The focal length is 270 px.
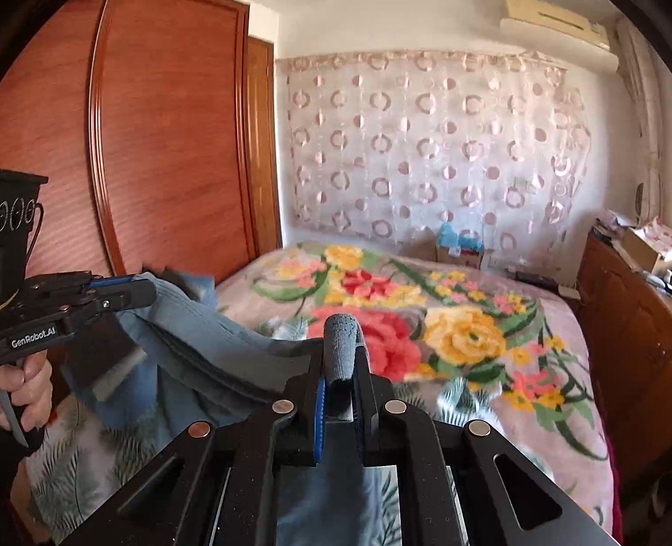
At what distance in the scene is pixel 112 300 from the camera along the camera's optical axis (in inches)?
5.55

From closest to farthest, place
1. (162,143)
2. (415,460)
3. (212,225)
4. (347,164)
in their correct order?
(415,460), (162,143), (212,225), (347,164)

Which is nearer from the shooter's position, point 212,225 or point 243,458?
point 243,458

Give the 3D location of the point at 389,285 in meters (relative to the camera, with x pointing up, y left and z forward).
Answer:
(-0.048, -0.207, 1.117)

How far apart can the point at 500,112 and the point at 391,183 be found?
0.956 m

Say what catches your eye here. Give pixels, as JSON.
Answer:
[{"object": "bed", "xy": [472, 338]}]

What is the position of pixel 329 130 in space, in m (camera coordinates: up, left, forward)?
(1.088, 0.051, 2.010)

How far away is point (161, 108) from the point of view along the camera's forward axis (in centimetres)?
71.7

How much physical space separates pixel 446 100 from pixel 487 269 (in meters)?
1.218

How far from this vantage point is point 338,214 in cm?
228.5

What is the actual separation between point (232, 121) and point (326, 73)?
3.880 feet

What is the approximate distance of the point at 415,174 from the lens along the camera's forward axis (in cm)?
189.7

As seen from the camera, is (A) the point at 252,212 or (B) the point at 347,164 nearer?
(A) the point at 252,212

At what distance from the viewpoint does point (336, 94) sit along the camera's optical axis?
1856mm

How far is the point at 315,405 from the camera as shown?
0.085m

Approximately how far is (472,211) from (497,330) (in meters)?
1.261

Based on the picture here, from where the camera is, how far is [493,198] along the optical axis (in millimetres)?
1740

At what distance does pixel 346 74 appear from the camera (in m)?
1.755
